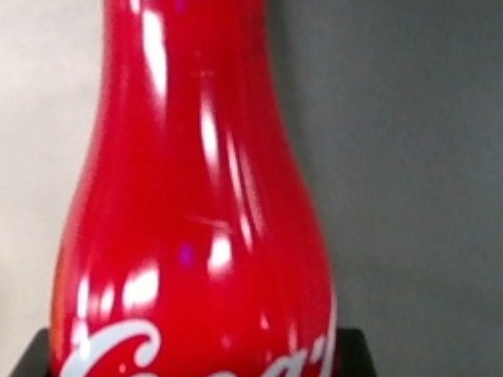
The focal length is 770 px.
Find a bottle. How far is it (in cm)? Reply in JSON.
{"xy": [192, 332], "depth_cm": 11.3}
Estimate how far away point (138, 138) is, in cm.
11.8
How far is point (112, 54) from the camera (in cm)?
12.2
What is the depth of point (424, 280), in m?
0.25
